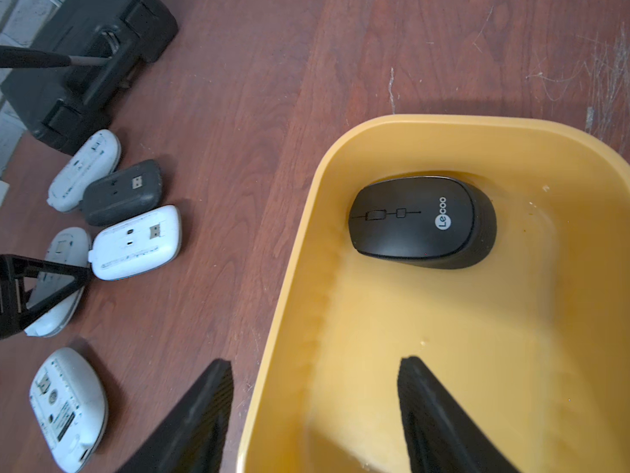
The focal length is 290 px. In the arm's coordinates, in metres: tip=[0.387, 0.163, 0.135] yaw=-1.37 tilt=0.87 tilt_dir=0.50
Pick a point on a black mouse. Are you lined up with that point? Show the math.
Black mouse: at (423, 220)
Where the gripper would land if lowered vertically: (375, 350)
Error right in the picture ≈ 0.041 m
Error up in the picture ≈ 0.074 m
Picture right, in the arm's axes = (cos(yaw), sin(yaw)) = (cos(-1.37), sin(-1.37)) = (0.199, -0.980)
Picture up, in the arm's axes = (-sin(yaw), cos(yaw)) = (0.980, 0.199)
Move = error right * picture right + error up * picture up = 0.041 * (0.199, -0.980) + 0.074 * (0.980, 0.199) = (0.081, -0.025) m
New position = tip + move = (0.387, 0.163) + (0.081, -0.025) = (0.468, 0.138) m
Distance to move = sqrt(0.081^2 + (-0.025)^2) = 0.085 m
Lined up (within 0.02 m)? 0.085 >= 0.02, so no
